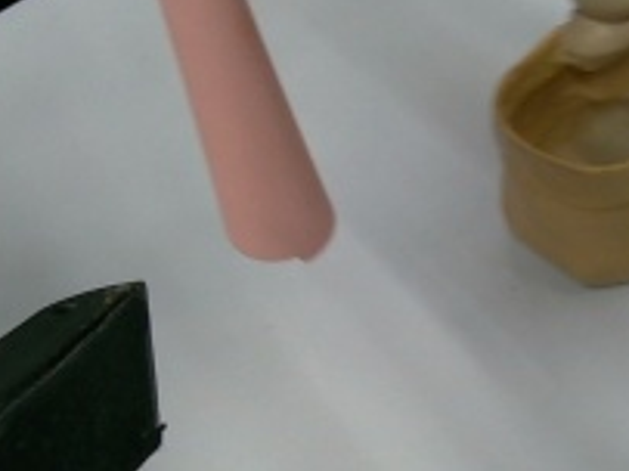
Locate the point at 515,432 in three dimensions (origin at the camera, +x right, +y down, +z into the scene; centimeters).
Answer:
(7.3, 7.1, 23.4)

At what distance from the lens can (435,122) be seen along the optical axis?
0.33 m

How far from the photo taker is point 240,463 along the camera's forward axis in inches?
10.34

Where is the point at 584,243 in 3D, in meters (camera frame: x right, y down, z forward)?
(0.095, 0.003, 0.227)

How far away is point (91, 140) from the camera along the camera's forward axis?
0.39m

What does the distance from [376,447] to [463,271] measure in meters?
0.08

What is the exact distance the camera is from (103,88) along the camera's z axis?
417 millimetres

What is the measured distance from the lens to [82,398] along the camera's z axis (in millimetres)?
75

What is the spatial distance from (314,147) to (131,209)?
3.82 inches

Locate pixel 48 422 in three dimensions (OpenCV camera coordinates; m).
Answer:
(-0.026, 0.018, 0.070)

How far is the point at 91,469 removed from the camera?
0.08 meters

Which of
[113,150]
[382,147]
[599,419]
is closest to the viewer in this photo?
[599,419]

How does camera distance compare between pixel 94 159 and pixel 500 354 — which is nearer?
pixel 500 354

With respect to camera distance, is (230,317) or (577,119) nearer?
(577,119)

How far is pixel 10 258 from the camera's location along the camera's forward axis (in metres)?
0.36

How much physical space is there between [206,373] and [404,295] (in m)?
0.09

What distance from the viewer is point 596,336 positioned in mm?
242

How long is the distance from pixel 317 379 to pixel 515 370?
0.08 m

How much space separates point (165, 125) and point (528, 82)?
0.707 ft

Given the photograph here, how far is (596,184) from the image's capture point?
19.7cm

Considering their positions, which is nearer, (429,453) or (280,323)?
(429,453)

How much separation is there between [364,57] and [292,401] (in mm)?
192

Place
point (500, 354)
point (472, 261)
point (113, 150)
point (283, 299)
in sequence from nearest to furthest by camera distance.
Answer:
point (500, 354) < point (472, 261) < point (283, 299) < point (113, 150)
